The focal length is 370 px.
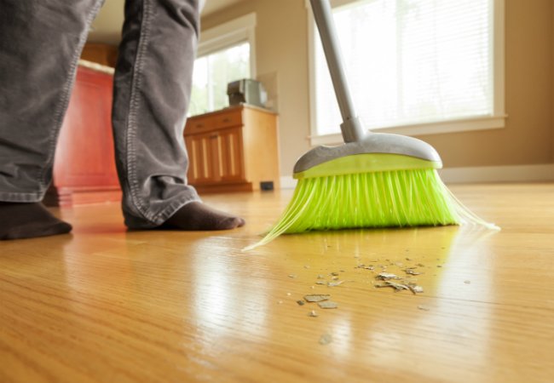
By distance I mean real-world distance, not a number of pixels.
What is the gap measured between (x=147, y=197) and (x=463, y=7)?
2806 mm

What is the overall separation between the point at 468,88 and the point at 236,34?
220 cm

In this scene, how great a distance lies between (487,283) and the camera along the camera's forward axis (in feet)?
0.89

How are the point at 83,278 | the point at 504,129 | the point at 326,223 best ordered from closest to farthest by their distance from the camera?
1. the point at 83,278
2. the point at 326,223
3. the point at 504,129

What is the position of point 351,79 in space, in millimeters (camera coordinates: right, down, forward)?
(628, -943, 3096)

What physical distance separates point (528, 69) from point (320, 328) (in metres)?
2.93

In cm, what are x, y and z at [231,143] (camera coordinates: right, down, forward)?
(-40, -42, 321)

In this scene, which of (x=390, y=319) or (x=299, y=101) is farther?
(x=299, y=101)

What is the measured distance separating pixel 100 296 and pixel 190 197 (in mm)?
467

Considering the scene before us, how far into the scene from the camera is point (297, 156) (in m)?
3.41

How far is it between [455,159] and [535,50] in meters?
0.85

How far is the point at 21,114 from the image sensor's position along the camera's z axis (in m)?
0.68

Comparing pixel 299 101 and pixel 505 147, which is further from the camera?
pixel 299 101

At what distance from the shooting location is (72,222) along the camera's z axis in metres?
1.03

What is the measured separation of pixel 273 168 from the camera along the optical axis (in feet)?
11.3

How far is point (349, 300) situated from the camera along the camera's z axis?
24 cm

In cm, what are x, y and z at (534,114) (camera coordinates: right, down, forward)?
(173, -52, 247)

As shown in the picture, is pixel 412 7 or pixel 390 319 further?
pixel 412 7

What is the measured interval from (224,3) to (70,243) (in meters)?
3.63

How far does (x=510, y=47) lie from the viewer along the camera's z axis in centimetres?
248

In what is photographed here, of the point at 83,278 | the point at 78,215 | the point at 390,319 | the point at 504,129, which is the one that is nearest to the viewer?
the point at 390,319

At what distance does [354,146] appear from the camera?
579mm

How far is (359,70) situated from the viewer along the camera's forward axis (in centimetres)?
306
